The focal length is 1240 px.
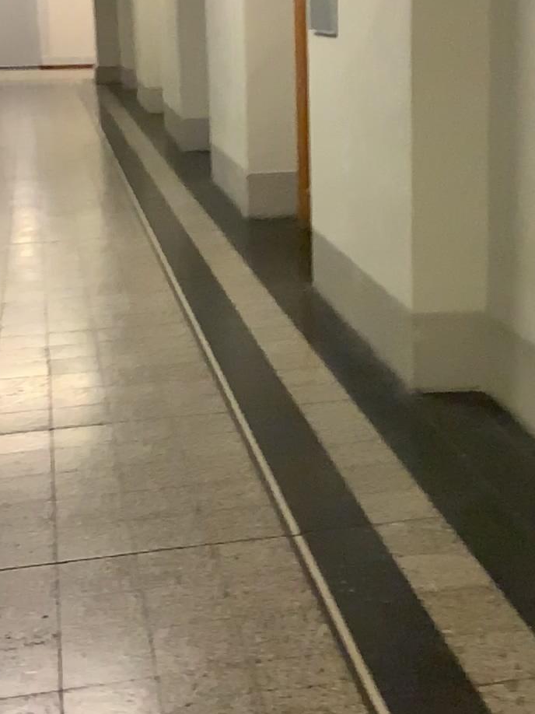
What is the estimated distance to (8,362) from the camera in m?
4.82

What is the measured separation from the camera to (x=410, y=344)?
14.8 feet

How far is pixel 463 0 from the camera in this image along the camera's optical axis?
4020mm

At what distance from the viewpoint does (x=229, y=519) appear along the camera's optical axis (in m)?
3.46

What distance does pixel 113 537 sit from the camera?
3.37 metres

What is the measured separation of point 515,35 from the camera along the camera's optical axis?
402 cm

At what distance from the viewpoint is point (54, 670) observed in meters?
2.74

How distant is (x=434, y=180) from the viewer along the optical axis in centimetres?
420

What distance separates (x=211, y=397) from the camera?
14.4 feet

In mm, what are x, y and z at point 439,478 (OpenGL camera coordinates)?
(507, -356, -3680)
